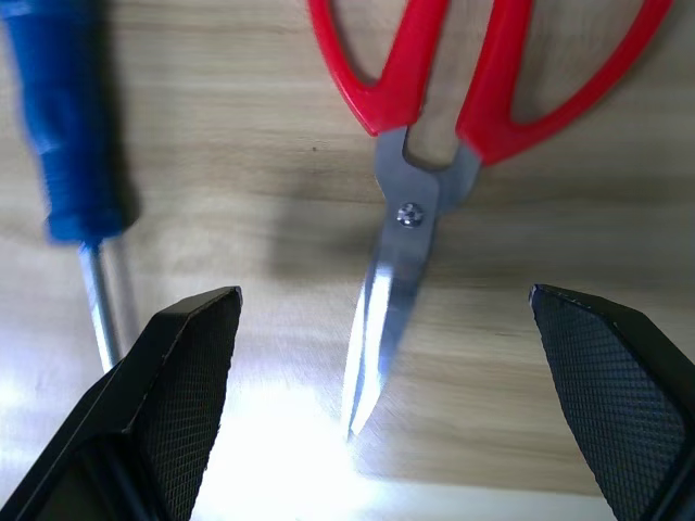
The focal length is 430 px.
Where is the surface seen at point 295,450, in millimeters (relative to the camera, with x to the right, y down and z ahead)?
(-16, 57, 130)

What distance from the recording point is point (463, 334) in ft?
0.383

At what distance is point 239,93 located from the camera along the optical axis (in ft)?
0.383

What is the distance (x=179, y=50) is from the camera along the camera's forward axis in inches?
4.57

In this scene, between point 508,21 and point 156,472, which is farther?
point 508,21

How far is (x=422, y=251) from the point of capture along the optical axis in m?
0.113

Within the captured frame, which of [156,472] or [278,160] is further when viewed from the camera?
[278,160]

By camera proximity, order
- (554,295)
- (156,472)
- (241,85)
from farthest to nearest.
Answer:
(241,85) → (554,295) → (156,472)

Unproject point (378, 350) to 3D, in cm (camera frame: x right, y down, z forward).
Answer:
(0.9, 2.4, 11.9)

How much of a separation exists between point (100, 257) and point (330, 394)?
0.078 m

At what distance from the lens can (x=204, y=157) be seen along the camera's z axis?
0.393ft

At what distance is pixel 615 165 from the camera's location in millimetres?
108

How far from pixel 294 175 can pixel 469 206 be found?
48mm

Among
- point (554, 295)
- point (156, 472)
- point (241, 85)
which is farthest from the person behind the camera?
point (241, 85)

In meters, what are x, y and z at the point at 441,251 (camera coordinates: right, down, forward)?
(0.025, -0.003, 0.114)

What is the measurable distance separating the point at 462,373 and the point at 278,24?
0.108 m

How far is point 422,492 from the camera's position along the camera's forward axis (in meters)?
0.127

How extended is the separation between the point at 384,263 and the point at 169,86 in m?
0.077

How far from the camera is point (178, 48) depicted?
116 millimetres

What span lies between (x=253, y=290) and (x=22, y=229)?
0.073m

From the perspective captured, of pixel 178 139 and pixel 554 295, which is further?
pixel 178 139

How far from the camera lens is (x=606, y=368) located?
0.073 metres

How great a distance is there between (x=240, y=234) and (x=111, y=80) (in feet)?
0.185
